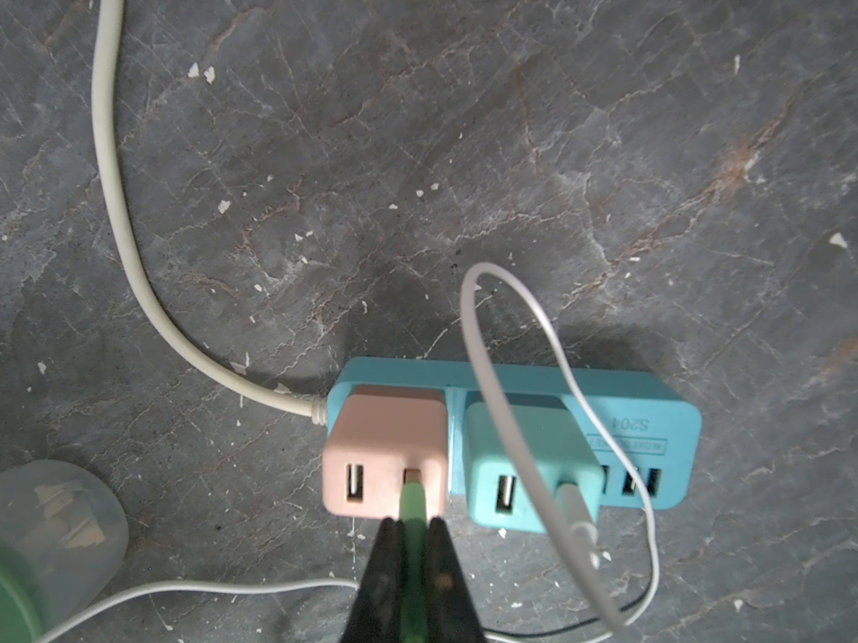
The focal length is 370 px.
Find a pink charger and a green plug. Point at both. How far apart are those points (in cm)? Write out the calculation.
Pink charger: pixel (384, 440), depth: about 12.4 cm
Green plug: pixel (414, 499), depth: about 9.8 cm
Offset across the image: about 1.2 cm
Depth offset = 12.4 - 9.8 = 2.6 cm
Distance = sqrt(offset across the image^2 + depth offset^2) = sqrt(1.2^2 + 2.6^2) = 2.9 cm
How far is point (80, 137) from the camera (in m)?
0.17
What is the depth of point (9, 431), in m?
0.21
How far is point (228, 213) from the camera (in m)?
0.18
